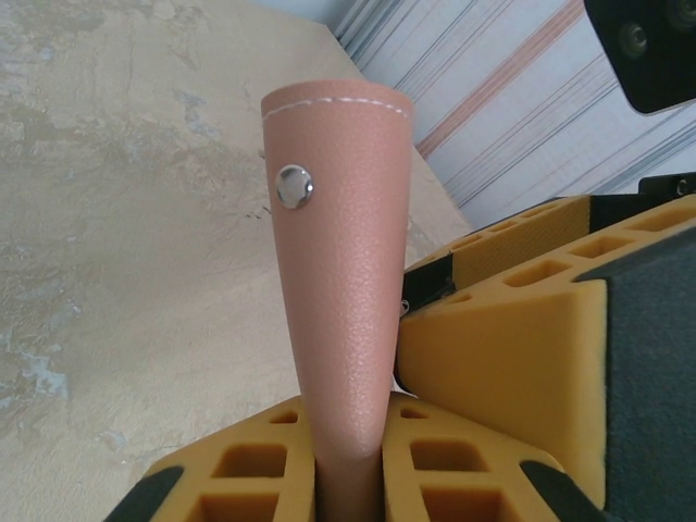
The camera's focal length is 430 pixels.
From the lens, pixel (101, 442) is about 22 cm away.
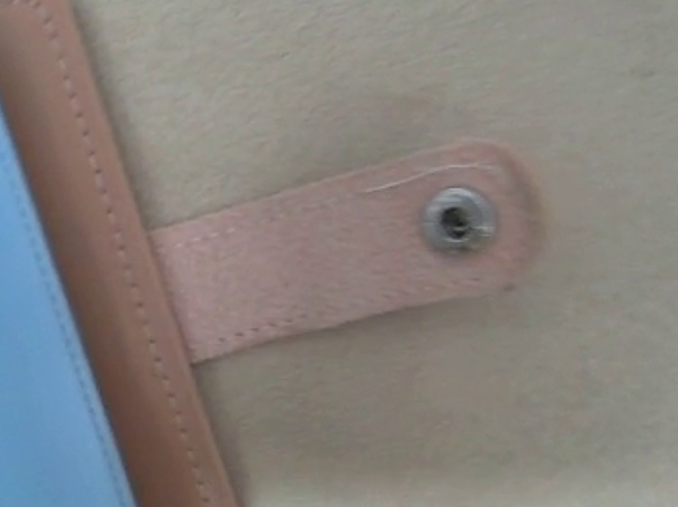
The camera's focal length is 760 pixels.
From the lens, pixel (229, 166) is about 12 cm away.
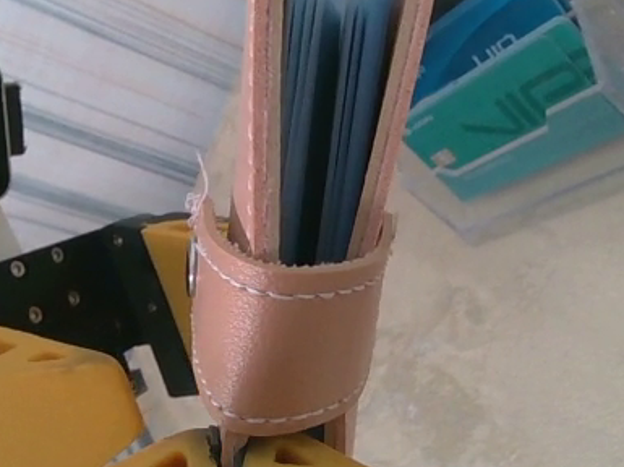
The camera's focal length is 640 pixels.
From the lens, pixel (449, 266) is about 34 cm away.
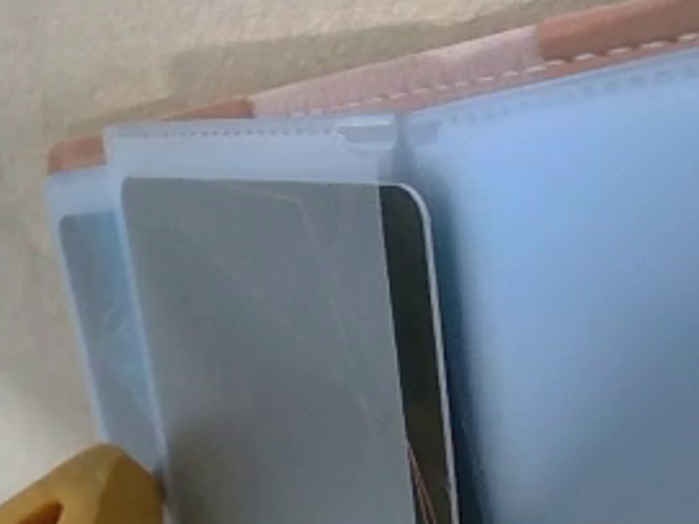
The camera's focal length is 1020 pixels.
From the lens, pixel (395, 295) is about 9 cm away.
